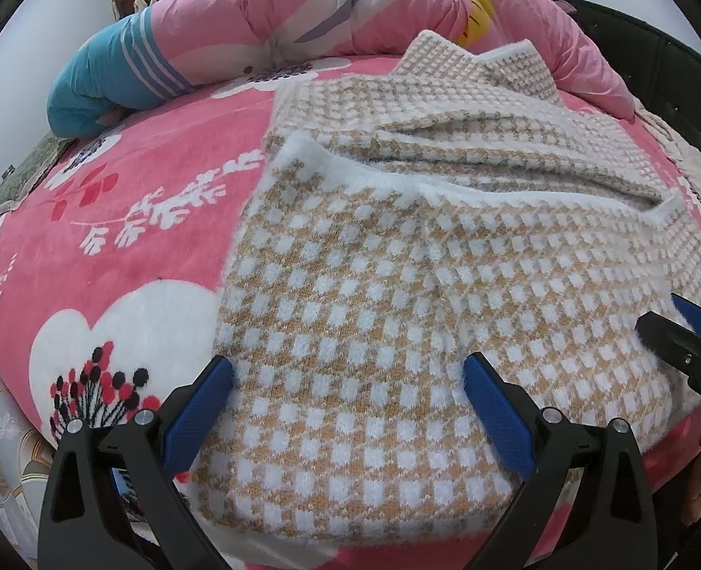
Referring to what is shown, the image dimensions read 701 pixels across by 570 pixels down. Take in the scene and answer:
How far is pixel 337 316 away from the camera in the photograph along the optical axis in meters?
0.111

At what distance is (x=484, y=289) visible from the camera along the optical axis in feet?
0.359

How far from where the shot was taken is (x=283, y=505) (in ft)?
0.236

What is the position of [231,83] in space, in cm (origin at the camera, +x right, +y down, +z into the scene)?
(-21.8, -36.9, 39.5)

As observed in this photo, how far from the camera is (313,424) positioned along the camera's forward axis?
0.304 ft

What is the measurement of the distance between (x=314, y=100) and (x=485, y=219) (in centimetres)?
15.2

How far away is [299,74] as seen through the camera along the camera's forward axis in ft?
1.221

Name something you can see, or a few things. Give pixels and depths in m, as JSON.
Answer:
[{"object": "pink floral blanket", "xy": [127, 225], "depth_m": 0.170}, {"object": "tan-and-white checked knit garment", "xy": [415, 272], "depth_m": 0.119}]

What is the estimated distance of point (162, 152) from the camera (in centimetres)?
23.7

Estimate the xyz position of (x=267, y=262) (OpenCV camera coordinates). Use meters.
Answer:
(-0.035, -0.009, 0.117)

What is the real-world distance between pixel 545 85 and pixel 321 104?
0.301 m

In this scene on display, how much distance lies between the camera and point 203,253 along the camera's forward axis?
0.483ft

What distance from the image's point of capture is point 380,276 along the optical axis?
0.386 feet

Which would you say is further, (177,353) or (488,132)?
(488,132)

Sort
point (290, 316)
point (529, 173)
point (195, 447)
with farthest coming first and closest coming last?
point (529, 173), point (290, 316), point (195, 447)

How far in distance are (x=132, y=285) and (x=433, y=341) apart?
16.7cm

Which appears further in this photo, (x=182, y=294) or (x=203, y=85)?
(x=203, y=85)

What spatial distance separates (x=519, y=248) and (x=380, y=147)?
0.303 ft
